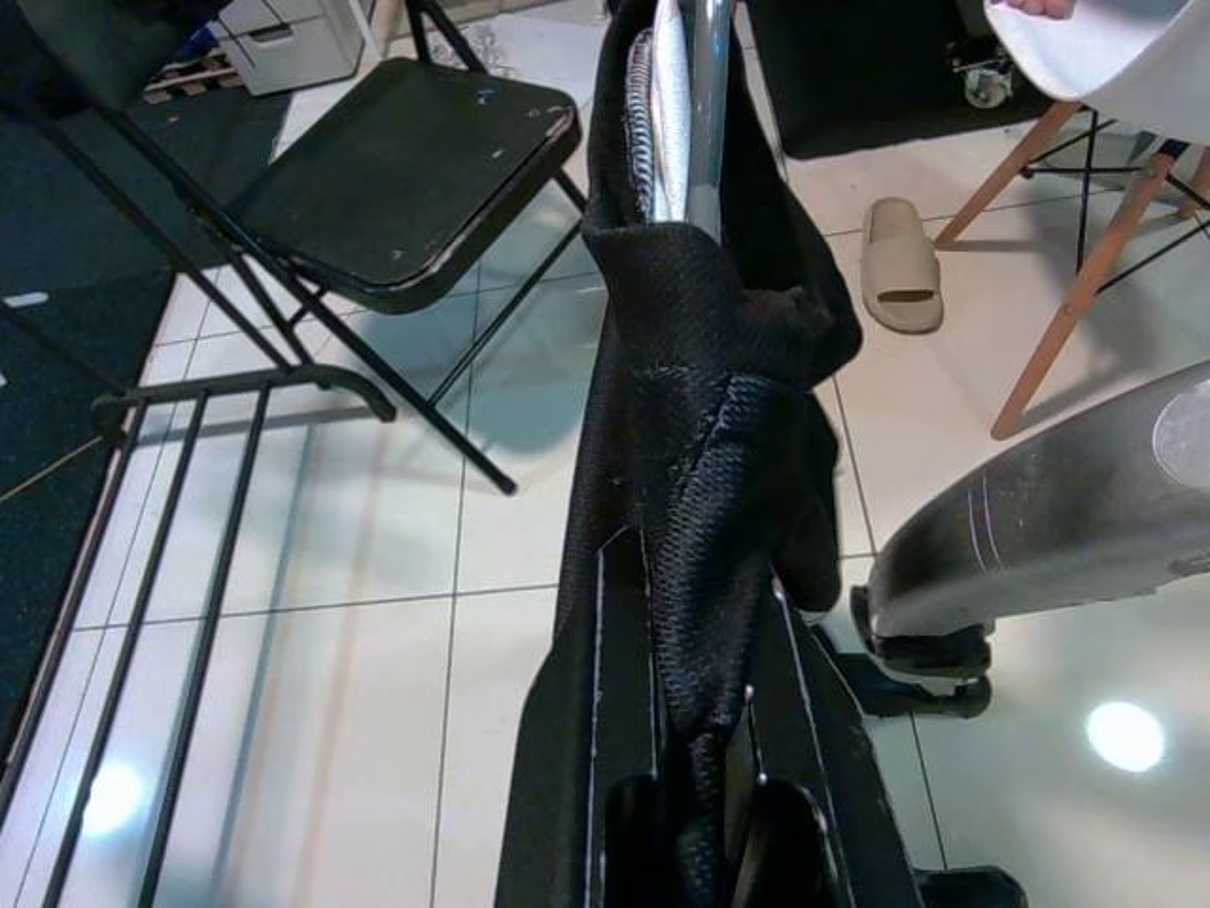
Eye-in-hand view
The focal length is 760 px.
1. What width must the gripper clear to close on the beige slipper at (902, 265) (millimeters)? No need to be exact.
109mm
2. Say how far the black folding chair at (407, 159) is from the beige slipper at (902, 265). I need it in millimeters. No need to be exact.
710mm
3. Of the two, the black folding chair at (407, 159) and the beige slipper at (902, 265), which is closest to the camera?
the black folding chair
